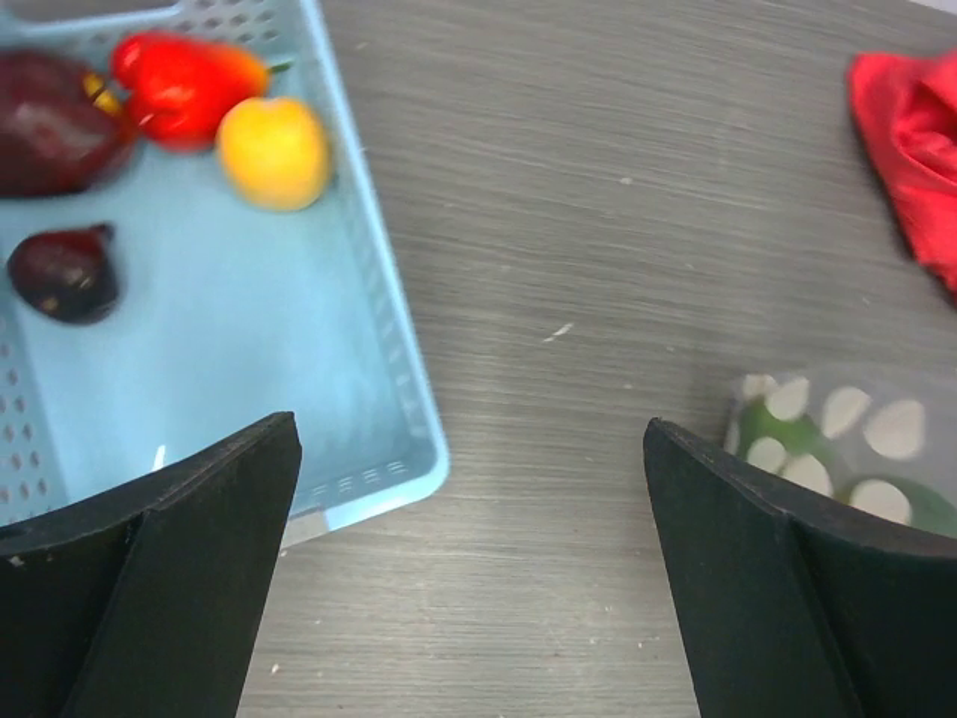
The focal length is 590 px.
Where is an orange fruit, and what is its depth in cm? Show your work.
Location: (271, 141)
Edges: (217, 154), (329, 154)
Apparent span = 329 − 217 = 112 px
Real span ≈ 6.0 cm
Depth = focal length × real span / apparent span = 590 × 6.0 / 112 = 31.6 cm
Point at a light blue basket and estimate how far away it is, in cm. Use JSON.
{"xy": [254, 313], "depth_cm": 35.4}
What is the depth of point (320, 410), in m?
0.356
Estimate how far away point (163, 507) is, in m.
0.086
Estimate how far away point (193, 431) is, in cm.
34.0
